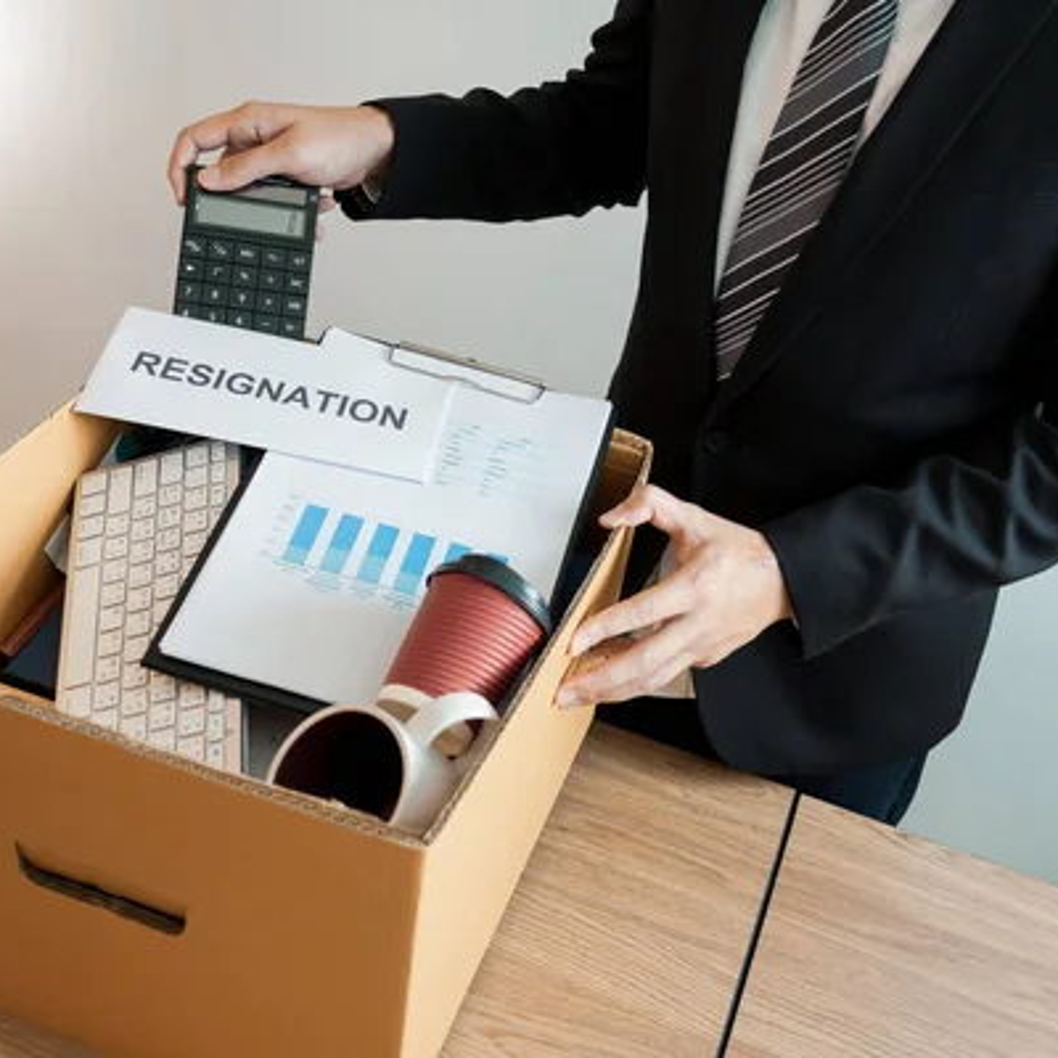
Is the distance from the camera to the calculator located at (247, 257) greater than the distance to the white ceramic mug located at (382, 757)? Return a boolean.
true
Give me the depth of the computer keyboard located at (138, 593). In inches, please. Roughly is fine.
52 in
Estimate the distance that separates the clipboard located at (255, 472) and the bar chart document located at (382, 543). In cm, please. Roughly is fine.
10 cm
